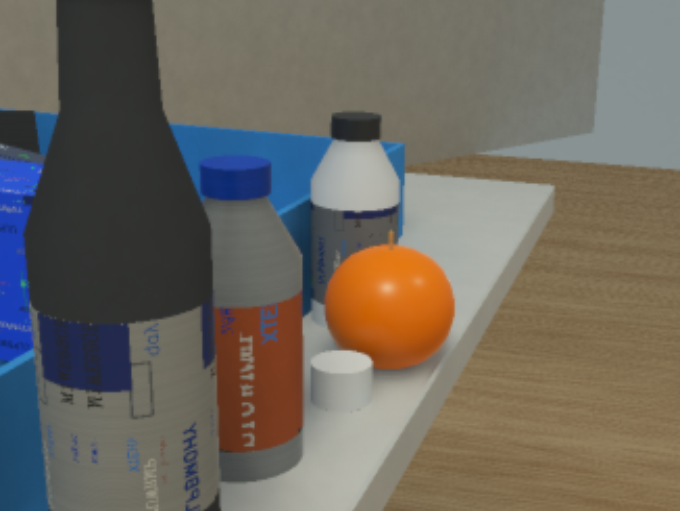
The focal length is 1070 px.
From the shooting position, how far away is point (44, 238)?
0.34 metres

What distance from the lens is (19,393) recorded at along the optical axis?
41.2cm

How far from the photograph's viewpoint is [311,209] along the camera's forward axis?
0.65m

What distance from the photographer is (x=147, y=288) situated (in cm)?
33.8

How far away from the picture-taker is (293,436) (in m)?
0.48

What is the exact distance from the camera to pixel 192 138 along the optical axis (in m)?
0.90

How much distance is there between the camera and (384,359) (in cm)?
57.4

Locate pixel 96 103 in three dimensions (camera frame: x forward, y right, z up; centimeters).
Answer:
(33.3, -7.4, 4.6)

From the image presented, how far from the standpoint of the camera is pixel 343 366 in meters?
0.55

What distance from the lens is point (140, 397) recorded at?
34.7 cm
